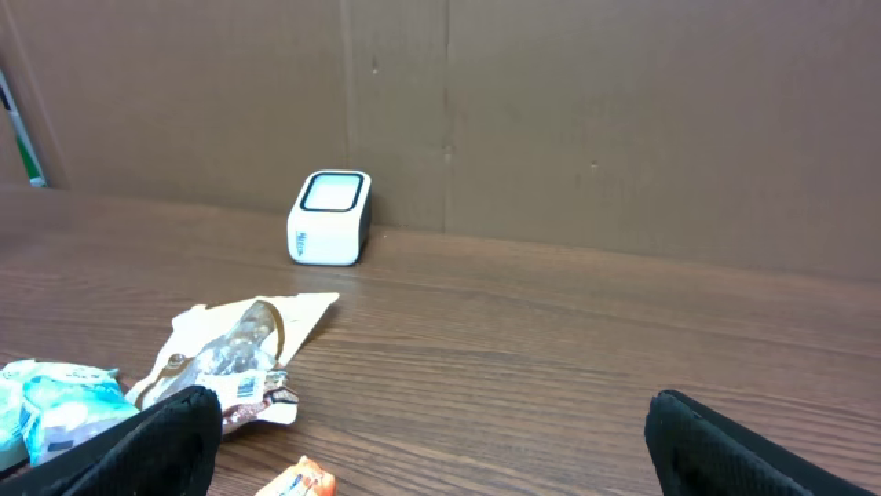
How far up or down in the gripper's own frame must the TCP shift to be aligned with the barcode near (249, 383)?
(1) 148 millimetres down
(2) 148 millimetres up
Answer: (1)
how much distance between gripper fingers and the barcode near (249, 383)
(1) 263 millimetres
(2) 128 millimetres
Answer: (1)
